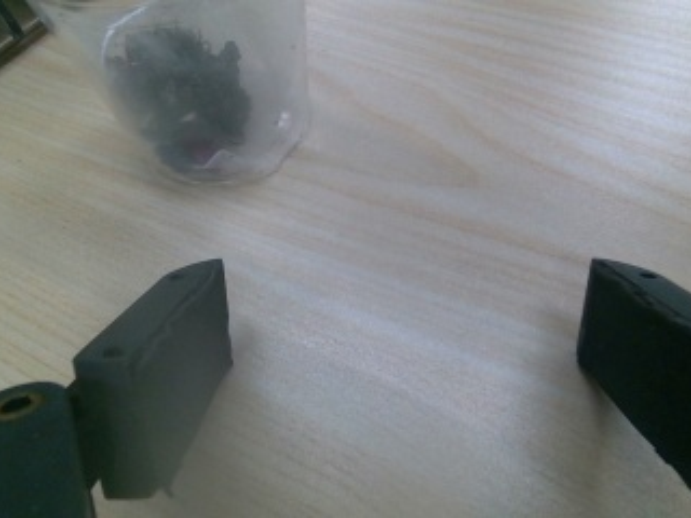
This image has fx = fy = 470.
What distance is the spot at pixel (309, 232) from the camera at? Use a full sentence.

Along the camera's viewing axis, the spot at pixel (309, 232) is 4.9in out.

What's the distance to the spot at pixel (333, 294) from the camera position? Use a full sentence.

The spot at pixel (333, 294) sits 4.5in from the camera.

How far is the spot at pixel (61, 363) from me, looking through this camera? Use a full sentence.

From the viewpoint of this photo, the spot at pixel (61, 363) is 4.3in away.

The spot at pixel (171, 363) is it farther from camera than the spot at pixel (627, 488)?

No.

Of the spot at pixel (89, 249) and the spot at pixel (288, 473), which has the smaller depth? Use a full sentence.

Out of the spot at pixel (89, 249) and the spot at pixel (288, 473), closest to the camera is the spot at pixel (288, 473).

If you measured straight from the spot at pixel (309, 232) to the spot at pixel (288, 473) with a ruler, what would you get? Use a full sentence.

The Euclidean distance from the spot at pixel (309, 232) to the spot at pixel (288, 473) measures 2.3in.

